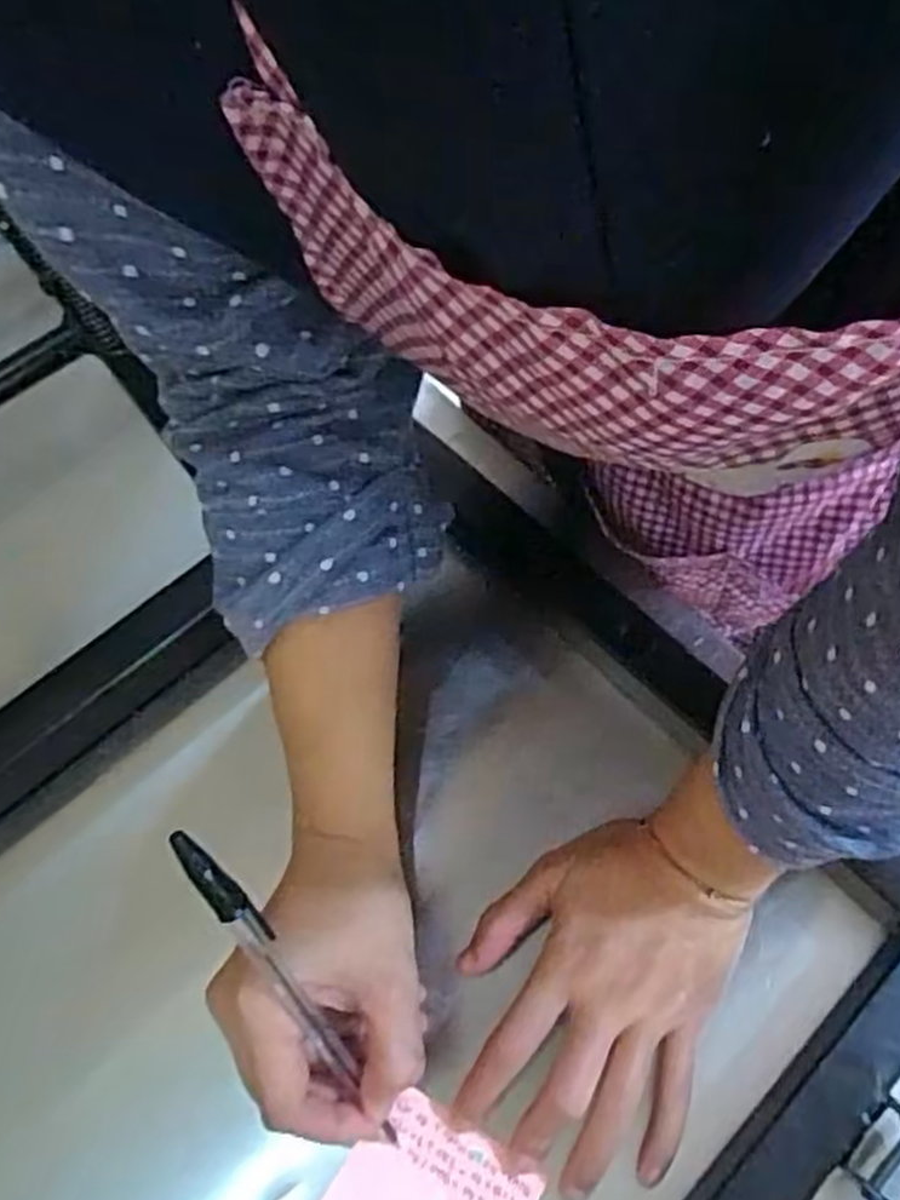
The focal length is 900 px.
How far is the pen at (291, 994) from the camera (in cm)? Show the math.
Edge pixels: (178, 830), (358, 1088)
Physical span across the view ≈ 11.5 cm
Span in the image = sqrt((358 - 178)^2 + (1088 - 830)^2) = 315 px
Distance = focal length * physical span / span in the image = 900 * 11.5 / 315 = 32.9 cm
